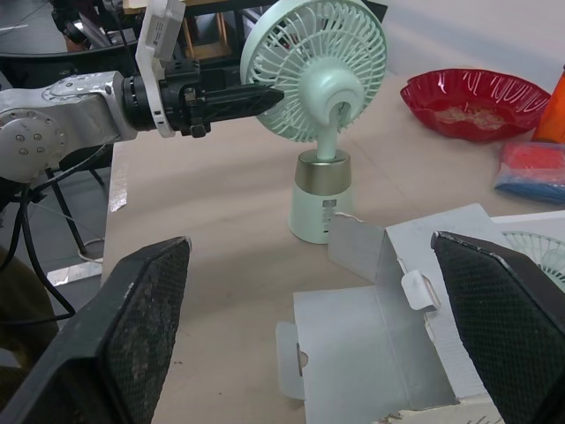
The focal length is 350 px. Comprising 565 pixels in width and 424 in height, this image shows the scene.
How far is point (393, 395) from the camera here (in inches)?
10.79

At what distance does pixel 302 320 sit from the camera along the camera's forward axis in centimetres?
33.0

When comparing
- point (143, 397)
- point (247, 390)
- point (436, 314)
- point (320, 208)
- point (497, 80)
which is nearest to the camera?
point (143, 397)

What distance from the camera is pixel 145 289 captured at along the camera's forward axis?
70 millimetres

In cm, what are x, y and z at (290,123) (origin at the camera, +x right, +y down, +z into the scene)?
(0.6, -8.8, 34.2)

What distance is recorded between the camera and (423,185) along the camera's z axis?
0.472 m

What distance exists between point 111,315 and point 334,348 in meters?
0.278

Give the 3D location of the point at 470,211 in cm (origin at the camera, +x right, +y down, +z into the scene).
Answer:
(15.8, -0.1, 29.1)

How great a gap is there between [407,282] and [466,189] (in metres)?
0.271

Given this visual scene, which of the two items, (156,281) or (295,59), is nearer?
(156,281)

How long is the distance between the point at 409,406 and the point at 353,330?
74 mm

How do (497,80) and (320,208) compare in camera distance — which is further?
(497,80)

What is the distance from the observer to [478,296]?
78 millimetres

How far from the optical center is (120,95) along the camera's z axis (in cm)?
30.0

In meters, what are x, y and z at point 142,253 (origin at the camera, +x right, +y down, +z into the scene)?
(-0.033, 0.010, 0.080)

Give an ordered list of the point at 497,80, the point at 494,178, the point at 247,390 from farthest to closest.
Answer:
1. the point at 497,80
2. the point at 494,178
3. the point at 247,390

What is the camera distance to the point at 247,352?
0.310 metres

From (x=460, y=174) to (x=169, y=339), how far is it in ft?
1.635

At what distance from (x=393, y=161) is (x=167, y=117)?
34.3cm

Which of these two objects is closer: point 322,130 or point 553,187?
point 322,130

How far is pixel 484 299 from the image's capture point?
76mm

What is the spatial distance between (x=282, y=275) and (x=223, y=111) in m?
0.177

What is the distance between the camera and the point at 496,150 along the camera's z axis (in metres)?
0.525
